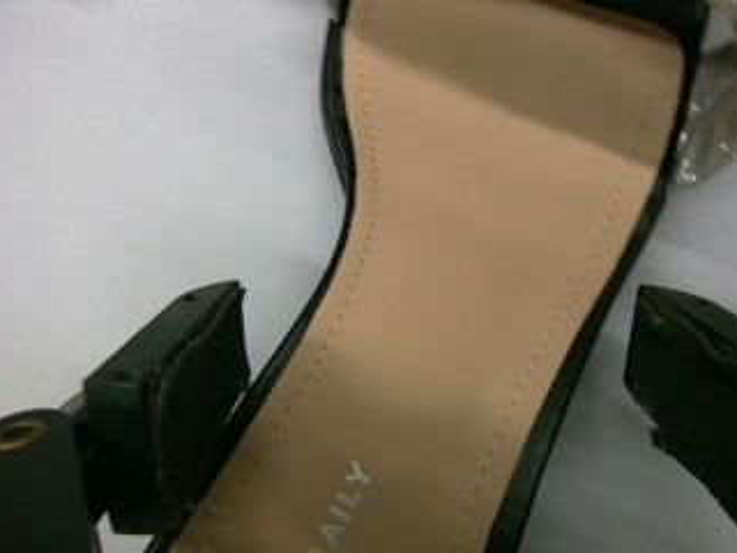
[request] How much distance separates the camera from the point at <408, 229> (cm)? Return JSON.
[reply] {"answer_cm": 9.8}
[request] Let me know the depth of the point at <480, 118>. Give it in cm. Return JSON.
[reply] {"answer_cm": 10.6}
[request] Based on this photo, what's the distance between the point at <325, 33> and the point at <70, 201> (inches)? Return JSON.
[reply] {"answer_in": 3.4}
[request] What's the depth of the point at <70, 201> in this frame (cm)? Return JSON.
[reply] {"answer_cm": 14.5}
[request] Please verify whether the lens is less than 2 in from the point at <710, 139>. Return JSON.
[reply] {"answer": false}
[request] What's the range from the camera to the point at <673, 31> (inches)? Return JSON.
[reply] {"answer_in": 3.9}
